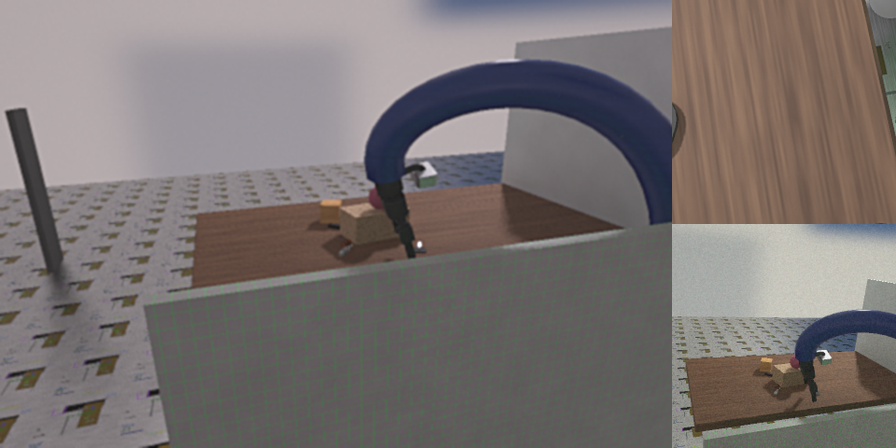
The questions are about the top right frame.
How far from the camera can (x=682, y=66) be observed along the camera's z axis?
7.13 inches

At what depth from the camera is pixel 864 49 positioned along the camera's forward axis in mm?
178

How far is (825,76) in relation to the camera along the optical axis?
0.581ft

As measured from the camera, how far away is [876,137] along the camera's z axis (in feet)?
0.566

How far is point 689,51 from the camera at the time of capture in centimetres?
18.2

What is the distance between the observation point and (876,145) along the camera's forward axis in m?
0.172

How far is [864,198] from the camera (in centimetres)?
16.9

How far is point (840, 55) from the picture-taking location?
0.584ft
